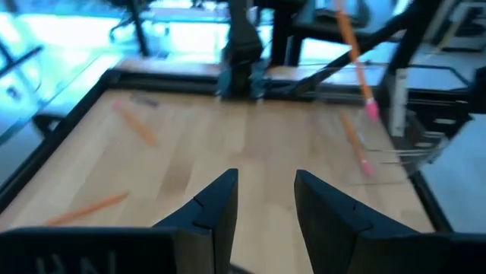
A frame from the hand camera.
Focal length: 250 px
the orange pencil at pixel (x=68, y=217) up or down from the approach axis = down
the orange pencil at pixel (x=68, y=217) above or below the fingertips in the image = below
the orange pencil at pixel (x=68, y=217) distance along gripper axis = 23.3 cm
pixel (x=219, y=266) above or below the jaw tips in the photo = below
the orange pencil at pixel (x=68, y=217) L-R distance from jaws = 30.0 cm to the left
